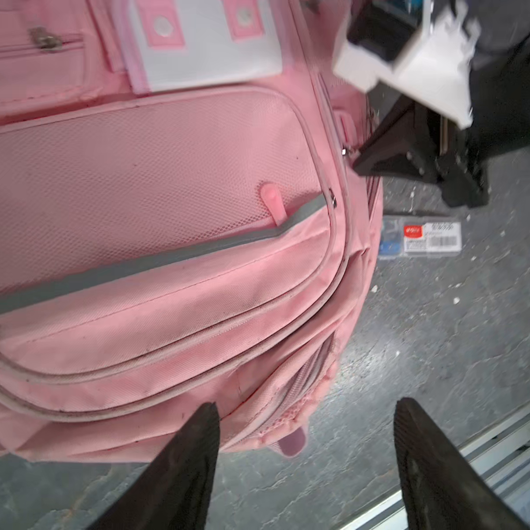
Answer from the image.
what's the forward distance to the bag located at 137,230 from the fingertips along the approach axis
About 4.5 inches
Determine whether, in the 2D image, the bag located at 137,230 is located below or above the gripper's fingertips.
Above
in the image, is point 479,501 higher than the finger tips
No
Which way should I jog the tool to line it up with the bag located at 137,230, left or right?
Left
